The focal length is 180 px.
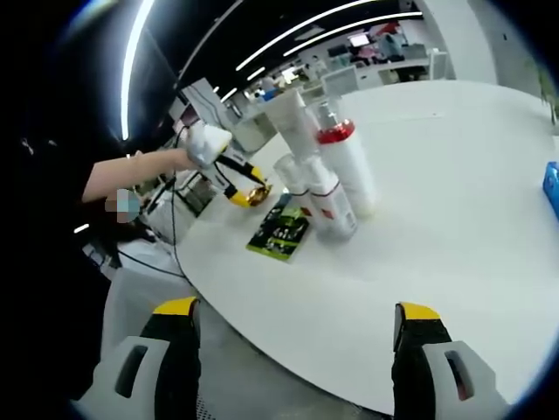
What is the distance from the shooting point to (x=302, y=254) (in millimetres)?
260

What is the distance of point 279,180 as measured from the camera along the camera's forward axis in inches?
18.14

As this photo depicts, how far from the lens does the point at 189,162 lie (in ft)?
1.055

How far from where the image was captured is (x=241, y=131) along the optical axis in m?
3.543

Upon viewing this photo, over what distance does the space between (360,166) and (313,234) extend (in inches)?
4.94

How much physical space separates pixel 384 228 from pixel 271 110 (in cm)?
20.5

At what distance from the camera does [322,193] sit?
0.187 metres

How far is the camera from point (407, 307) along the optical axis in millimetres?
74

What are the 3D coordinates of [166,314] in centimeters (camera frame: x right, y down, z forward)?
(-6.6, 5.2, 7.2)

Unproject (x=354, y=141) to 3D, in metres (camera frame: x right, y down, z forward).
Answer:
(0.068, -0.081, 0.177)

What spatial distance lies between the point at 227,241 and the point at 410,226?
350 millimetres

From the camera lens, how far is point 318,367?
0.454 feet

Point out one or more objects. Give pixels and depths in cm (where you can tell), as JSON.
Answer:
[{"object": "blue packet", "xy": [551, 188]}, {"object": "red-collared bottle", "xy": [348, 166], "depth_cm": 19.1}]

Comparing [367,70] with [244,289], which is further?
[367,70]

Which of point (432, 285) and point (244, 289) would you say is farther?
point (244, 289)

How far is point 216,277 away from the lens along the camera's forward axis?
1.054 feet

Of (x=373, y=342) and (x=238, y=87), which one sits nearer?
(x=373, y=342)

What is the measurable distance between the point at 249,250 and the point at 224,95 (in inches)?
210.45
